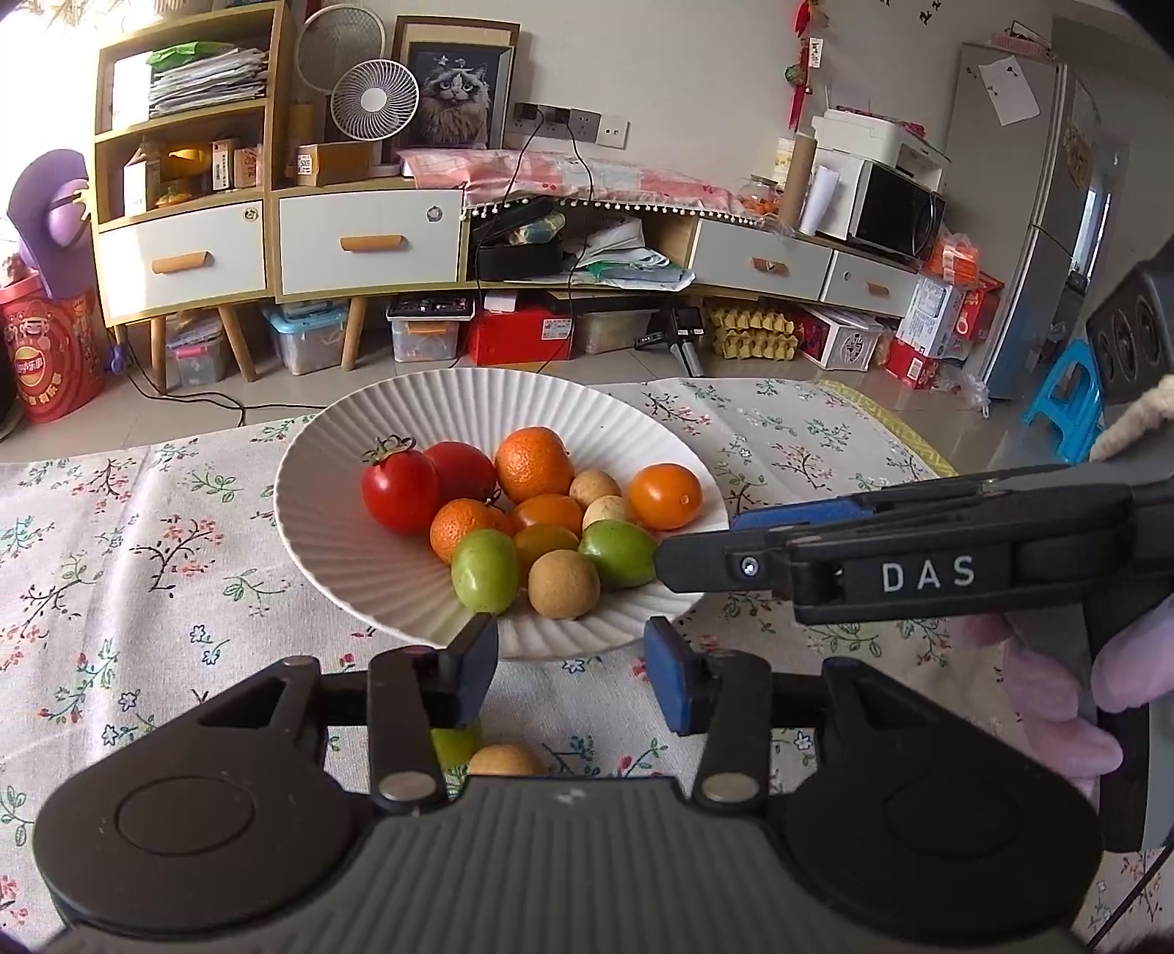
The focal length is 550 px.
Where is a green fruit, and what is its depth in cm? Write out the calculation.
Location: (621, 548)
Endpoints: (615, 587), (619, 520)
Span in the image = sqrt((619 - 615)^2 + (587 - 520)^2) = 67 px
Actual span: about 2.7 cm
Distance = focal length * actual span / span in the image = 550 * 2.7 / 67 = 22.2 cm
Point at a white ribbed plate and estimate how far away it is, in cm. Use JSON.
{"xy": [376, 574], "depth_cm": 20.4}
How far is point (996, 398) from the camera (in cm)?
170.9
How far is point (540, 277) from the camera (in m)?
1.081
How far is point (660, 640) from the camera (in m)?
0.123
